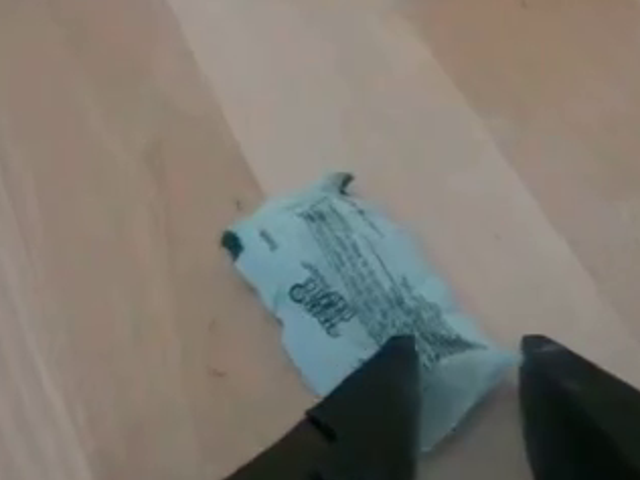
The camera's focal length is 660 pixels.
- How much more distant than pixel <578, 363> is pixel <165, 452>? Use centimetres. Round it. Write numbers in words.
- three centimetres
- Checking: how far is pixel <375, 69> from my camera right now? Use centimetres. Round it. Write numbers in words.
- fourteen centimetres
- How far apart are pixel <375, 69> and pixel <165, 452> in real space, point to point? Use centimetres. Round it. Write numbers in words.
- nine centimetres
- Between pixel <551, 219> and pixel <150, 221>, what's the distance? Use centimetres. Round it. Write numbers in words.
- eight centimetres
- Camera-to-pixel <53, 158> range? Use centimetres. Round it. Write numbers in words.
- fifteen centimetres
- Depth to pixel <150, 221>, please. Use centimetres. Round it. Write numbers in words.
- fourteen centimetres
- What's the z-distance of pixel <553, 148> from the camera? Use centimetres. Round it. Write numbers in words.
- thirteen centimetres
- For this image, determine the depth of pixel <551, 219>. Use centimetres. Round it. Write numbers in words.
- twelve centimetres
